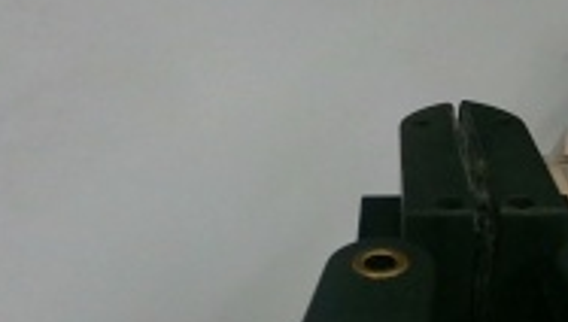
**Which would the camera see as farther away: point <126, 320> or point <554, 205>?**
Point <126, 320>

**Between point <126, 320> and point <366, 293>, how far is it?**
Around 6.5 inches

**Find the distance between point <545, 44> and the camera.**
Around 13.5 inches

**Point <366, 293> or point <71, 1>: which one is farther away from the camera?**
Point <71, 1>

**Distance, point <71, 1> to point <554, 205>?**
Around 11.4 inches

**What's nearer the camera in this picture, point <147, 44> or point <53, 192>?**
Point <53, 192>

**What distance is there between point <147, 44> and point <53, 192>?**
Around 3.5 inches

